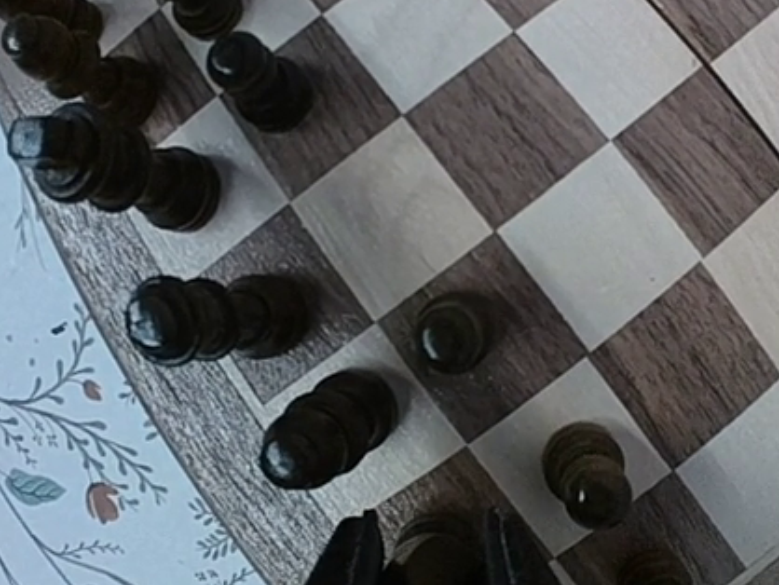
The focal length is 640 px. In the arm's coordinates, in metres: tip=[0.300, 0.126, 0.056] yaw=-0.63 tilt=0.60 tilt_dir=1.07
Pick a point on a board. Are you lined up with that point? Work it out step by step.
Board: pixel (647, 103)
Where the gripper would land if lowered straight down: (428, 540)
Offset right in the image ≈ 0.046 m
Offset up in the image ≈ 0.078 m
Image right, in the arm's axes = (cos(yaw), sin(yaw)) = (cos(-0.63), sin(-0.63)) = (0.808, -0.589)
Image up, in the arm's axes = (-sin(yaw), cos(yaw)) = (0.589, 0.808)
Move = offset right × image right + offset up × image up = 0.046 × (0.808, -0.589) + 0.078 × (0.589, 0.808) = (0.083, 0.036) m
New position = tip + move = (0.300, 0.126) + (0.083, 0.036) = (0.383, 0.162) m
Length of the move = √(0.083² + 0.036²) = 0.090 m
Lined up (within 0.02 m)? 0.090 ≥ 0.02, so no
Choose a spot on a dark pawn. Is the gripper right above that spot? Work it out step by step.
Dark pawn: pixel (580, 461)
Where the gripper would land if lowered straight down: (428, 540)
Offset right in the image ≈ 0.026 m
Offset up in the image ≈ 0.010 m
Image right, in the arm's axes = (cos(yaw), sin(yaw)) = (cos(-0.63), sin(-0.63)) = (0.808, -0.589)
Image up, in the arm's axes = (-sin(yaw), cos(yaw)) = (0.589, 0.808)
Move = offset right × image right + offset up × image up = 0.026 × (0.808, -0.589) + 0.010 × (0.589, 0.808) = (0.027, -0.007) m
New position = tip + move = (0.300, 0.126) + (0.027, -0.007) = (0.327, 0.119) m
Length of the move = √(0.027² + (-0.007)²) = 0.028 m
Lined up (within 0.02 m)? 0.028 ≥ 0.02, so no
